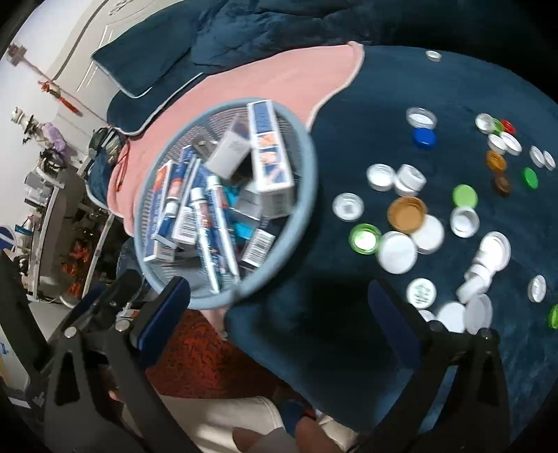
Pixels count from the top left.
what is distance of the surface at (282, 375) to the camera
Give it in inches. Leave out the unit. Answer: 7.4
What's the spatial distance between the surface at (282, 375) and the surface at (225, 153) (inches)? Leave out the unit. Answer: 9.1
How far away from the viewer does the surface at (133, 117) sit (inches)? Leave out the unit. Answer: 18.4
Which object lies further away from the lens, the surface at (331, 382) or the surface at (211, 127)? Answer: surface at (211, 127)
